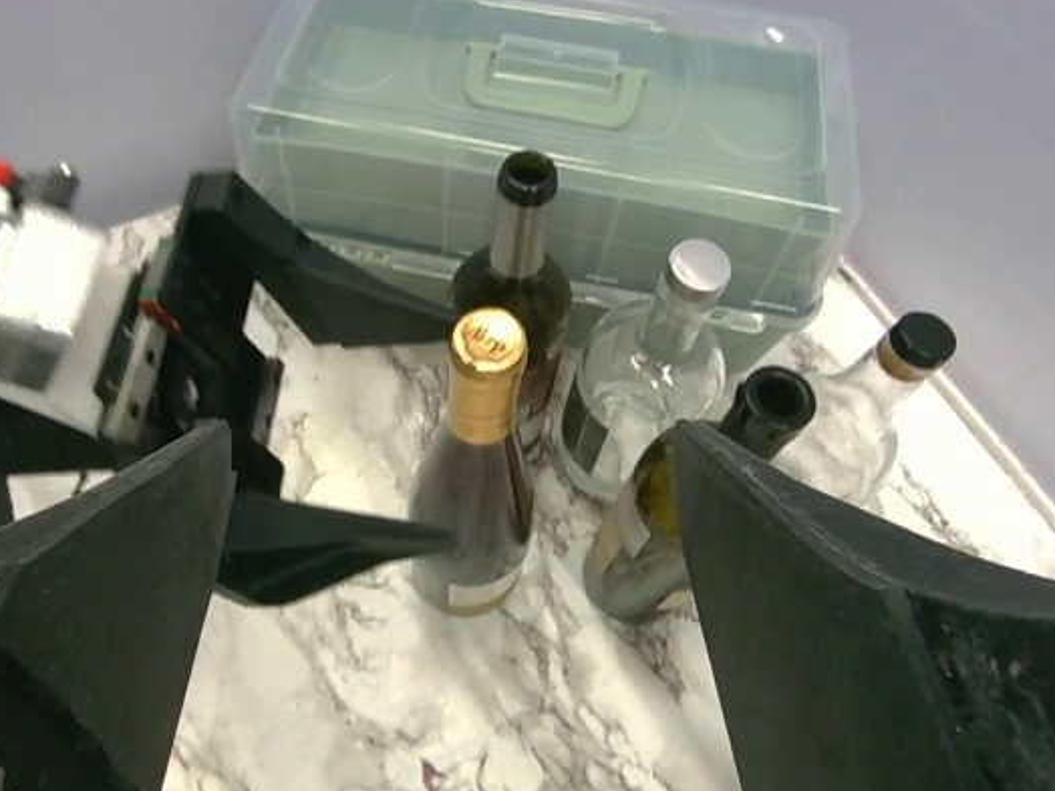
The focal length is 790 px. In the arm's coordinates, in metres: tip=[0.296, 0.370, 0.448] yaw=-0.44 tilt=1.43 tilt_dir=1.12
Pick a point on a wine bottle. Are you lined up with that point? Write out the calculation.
Wine bottle: pixel (476, 492)
Where the gripper would land if it went straight down: (430, 722)
Offset right in the image ≈ 0.017 m
Offset up in the image ≈ 0.073 m
Image right, in the arm's axes = (cos(yaw), sin(yaw)) = (cos(-0.44), sin(-0.44)) = (0.905, -0.426)
Image up, in the arm's axes = (-sin(yaw), cos(yaw)) = (0.426, 0.905)
Move = offset right × image right + offset up × image up = 0.017 × (0.905, -0.426) + 0.073 × (0.426, 0.905) = (0.046, 0.059) m
Target = tip + move = (0.296, 0.370) + (0.046, 0.059) = (0.342, 0.429) m
Length of the move = √(0.046² + 0.059²) = 0.075 m
Lined up (within 0.02 m)? 0.075 ≥ 0.02, so no
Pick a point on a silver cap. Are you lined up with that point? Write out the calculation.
Silver cap: pixel (699, 270)
Where the gripper would land if it went straight down: (430, 722)
Offset right in the image ≈ 0.134 m
Offset up in the image ≈ 0.186 m
Image right, in the arm's axes = (cos(yaw), sin(yaw)) = (cos(-0.44), sin(-0.44)) = (0.905, -0.426)
Image up, in the arm's axes = (-sin(yaw), cos(yaw)) = (0.426, 0.905)
Move = offset right × image right + offset up × image up = 0.134 × (0.905, -0.426) + 0.186 × (0.426, 0.905) = (0.201, 0.111) m
Target = tip + move = (0.296, 0.370) + (0.201, 0.111) = (0.497, 0.481) m
Length of the move = √(0.201² + 0.111²) = 0.230 m
Lined up (within 0.02 m)? 0.230 ≥ 0.02, so no
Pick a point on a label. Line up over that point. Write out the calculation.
Label: pixel (466, 598)
Where the gripper would land if it went straight down: (430, 722)
Offset right in the image ≈ 0.020 m
Offset up in the image ≈ 0.061 m
Image right, in the arm's axes = (cos(yaw), sin(yaw)) = (cos(-0.44), sin(-0.44)) = (0.905, -0.426)
Image up, in the arm's axes = (-sin(yaw), cos(yaw)) = (0.426, 0.905)
Move = offset right × image right + offset up × image up = 0.020 × (0.905, -0.426) + 0.061 × (0.426, 0.905) = (0.044, 0.047) m
Target = tip + move = (0.296, 0.370) + (0.044, 0.047) = (0.340, 0.417) m
Length of the move = √(0.044² + 0.047²) = 0.064 m
Already lined up (within 0.02 m)? 0.064 ≥ 0.02, so no
